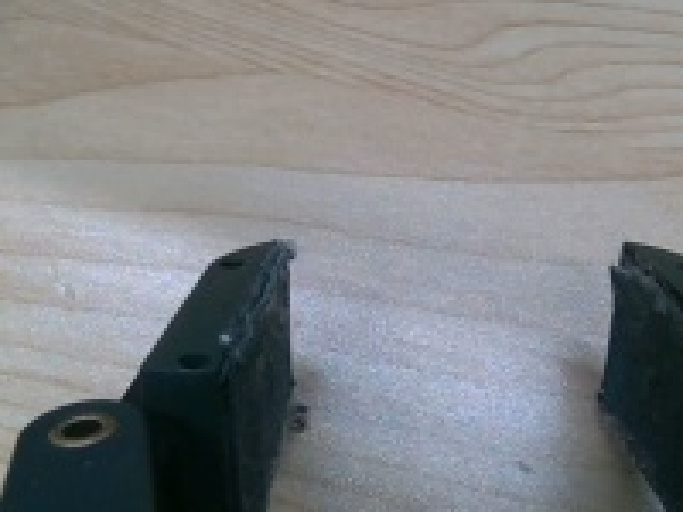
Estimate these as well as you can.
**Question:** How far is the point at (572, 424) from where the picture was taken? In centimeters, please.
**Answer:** Somewhere near 10.4 centimeters.

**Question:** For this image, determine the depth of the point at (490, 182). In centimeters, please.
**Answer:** The point at (490, 182) sits about 12.7 centimeters away.

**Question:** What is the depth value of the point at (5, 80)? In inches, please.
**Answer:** Depth: 5.7 inches.

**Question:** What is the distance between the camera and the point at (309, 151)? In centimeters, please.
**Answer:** The point at (309, 151) sits about 13.2 centimeters away.

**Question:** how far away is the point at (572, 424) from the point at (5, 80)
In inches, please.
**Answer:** Roughly 4.7 inches in a straight line.

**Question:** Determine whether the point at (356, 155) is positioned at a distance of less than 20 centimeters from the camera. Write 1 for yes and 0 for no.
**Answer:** 1

